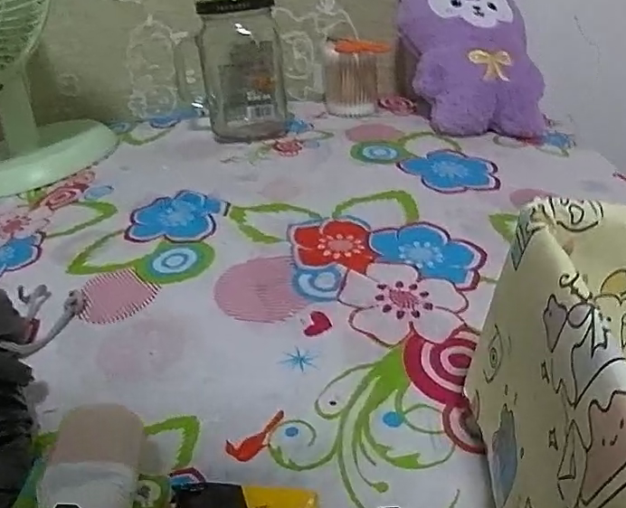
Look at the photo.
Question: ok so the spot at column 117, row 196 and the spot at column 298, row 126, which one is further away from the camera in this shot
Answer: The spot at column 298, row 126.

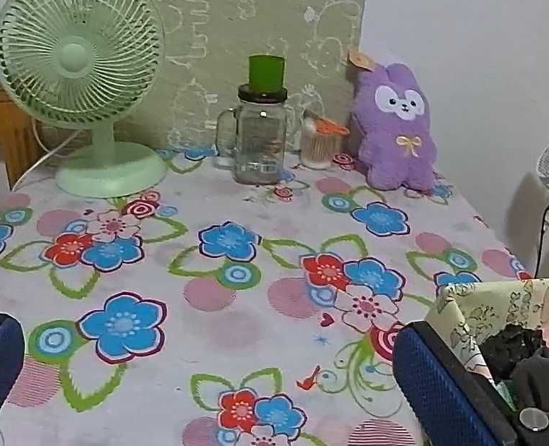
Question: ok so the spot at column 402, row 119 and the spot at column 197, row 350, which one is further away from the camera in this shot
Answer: The spot at column 402, row 119.

